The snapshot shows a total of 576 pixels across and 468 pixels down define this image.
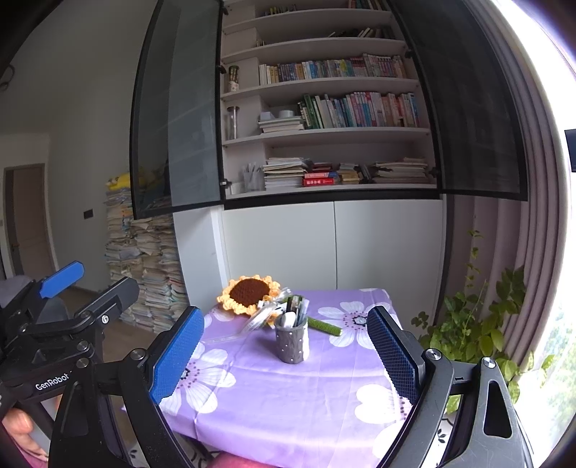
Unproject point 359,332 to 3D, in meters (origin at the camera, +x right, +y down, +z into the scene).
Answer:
(0.188, 0.220, 0.519)

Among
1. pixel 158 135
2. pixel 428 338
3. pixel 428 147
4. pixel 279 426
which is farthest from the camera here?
pixel 428 147

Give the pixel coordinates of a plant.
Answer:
(479,324)

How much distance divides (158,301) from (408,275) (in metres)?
1.473

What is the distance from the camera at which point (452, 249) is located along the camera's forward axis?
0.838 metres

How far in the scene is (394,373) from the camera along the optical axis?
7.7 cm

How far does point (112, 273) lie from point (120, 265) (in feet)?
0.563

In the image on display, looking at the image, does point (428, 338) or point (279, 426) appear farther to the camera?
point (428, 338)

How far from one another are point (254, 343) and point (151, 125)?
72.9cm

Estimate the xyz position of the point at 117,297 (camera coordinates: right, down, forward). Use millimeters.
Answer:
(-104, 32, 105)

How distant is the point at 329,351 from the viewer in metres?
0.459

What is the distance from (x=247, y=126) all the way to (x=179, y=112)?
0.374m

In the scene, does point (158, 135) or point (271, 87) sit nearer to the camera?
point (158, 135)

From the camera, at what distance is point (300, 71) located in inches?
36.30

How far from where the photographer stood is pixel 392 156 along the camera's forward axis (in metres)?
1.079

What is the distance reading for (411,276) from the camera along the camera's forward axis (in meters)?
0.914

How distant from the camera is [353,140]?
1029 mm

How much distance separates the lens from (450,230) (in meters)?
0.830
